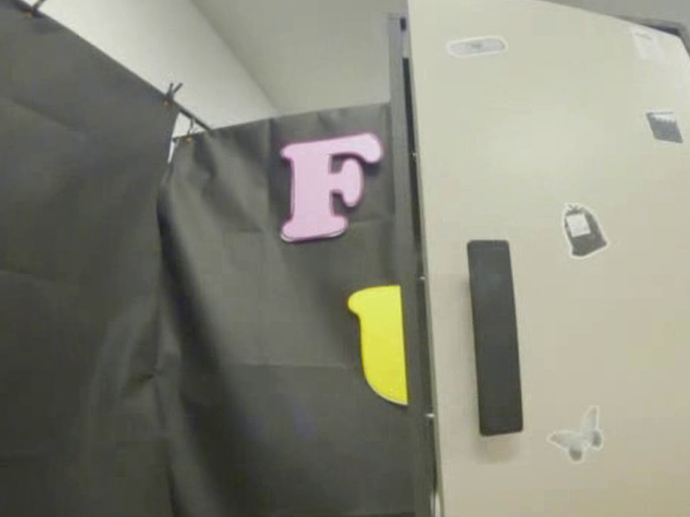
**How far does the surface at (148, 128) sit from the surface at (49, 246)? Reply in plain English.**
Roughly 23.5 inches in a straight line.

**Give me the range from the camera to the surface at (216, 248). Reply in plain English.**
Depth: 50.4 inches.

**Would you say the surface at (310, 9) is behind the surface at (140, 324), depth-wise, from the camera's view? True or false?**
true

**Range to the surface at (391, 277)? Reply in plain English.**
Roughly 45.5 inches from the viewpoint.

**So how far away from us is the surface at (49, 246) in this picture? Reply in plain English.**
It's roughly 35.8 inches from the lens.

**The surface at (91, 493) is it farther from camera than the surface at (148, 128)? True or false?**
false

